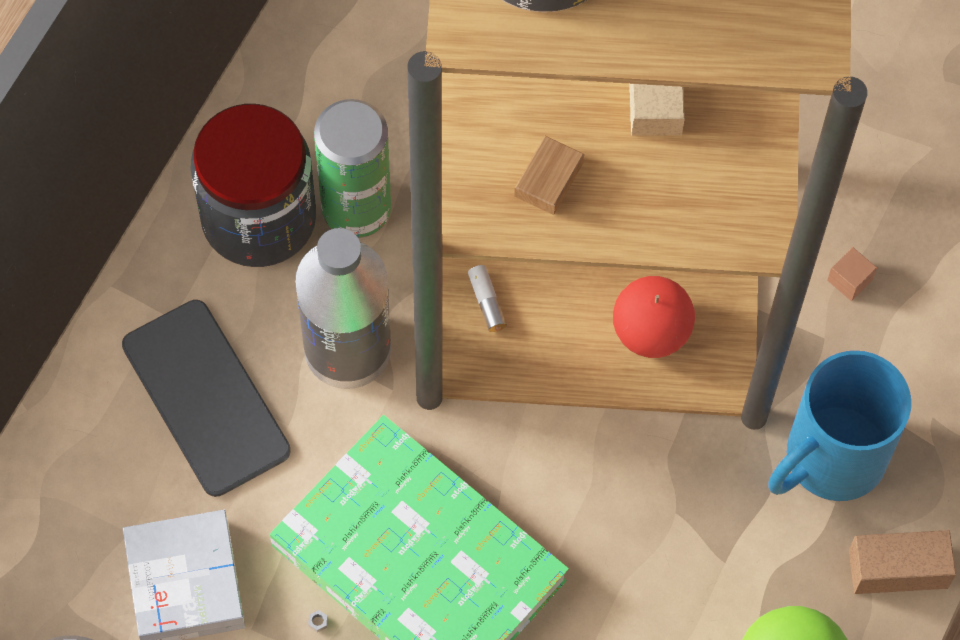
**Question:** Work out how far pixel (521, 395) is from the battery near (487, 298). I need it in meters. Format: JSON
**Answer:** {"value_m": 0.08}

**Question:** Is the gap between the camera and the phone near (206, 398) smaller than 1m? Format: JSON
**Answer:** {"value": false}

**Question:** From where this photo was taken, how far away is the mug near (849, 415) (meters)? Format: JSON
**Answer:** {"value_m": 2.02}

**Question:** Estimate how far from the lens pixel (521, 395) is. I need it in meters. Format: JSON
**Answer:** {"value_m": 2.02}

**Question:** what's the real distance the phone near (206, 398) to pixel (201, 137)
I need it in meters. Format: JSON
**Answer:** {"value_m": 0.19}

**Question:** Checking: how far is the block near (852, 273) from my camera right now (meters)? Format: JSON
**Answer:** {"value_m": 2.04}

